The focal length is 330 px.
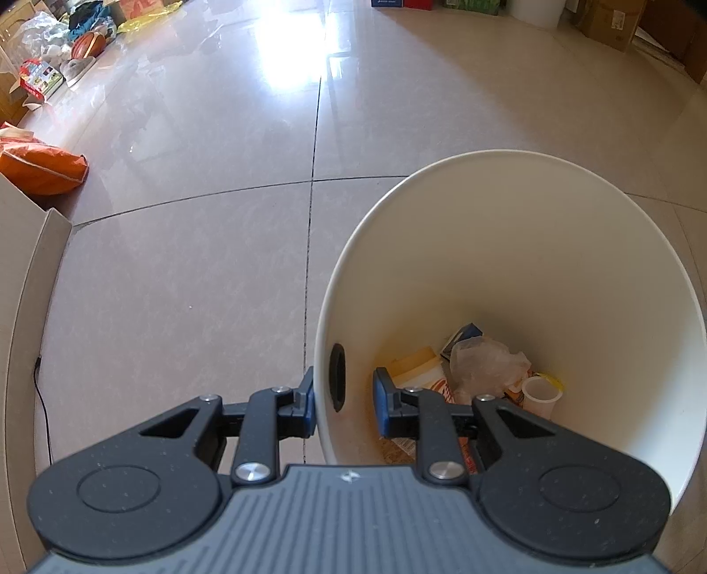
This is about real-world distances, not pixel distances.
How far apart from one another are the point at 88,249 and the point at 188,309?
0.31 m

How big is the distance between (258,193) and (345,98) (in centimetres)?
27.4

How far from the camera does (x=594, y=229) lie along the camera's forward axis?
17.6 cm

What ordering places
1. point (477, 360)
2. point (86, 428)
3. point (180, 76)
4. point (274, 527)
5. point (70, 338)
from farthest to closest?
point (180, 76) > point (70, 338) > point (86, 428) > point (477, 360) > point (274, 527)

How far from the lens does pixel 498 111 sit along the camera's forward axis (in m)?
0.56

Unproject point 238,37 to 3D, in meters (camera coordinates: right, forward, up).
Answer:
(-0.353, 0.761, 0.798)

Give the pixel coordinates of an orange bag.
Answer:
(40, 164)

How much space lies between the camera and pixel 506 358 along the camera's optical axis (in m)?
0.30

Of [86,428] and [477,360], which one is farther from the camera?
[86,428]

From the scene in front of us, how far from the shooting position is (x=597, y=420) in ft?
0.66

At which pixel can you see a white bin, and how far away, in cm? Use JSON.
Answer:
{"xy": [508, 247], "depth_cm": 22.6}

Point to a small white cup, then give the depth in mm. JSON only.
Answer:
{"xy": [541, 395], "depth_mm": 282}

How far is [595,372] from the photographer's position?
0.707ft

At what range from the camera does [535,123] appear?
0.54 metres

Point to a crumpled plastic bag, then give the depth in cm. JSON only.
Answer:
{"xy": [486, 364], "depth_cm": 30.9}

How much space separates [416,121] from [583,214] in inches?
17.91

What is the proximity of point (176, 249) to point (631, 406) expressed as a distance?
58.4cm

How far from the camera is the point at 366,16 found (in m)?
0.75

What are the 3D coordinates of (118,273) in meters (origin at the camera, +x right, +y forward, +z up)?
(-0.399, 0.471, 0.040)

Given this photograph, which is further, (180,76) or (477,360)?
(180,76)

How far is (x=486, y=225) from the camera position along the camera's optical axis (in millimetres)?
208
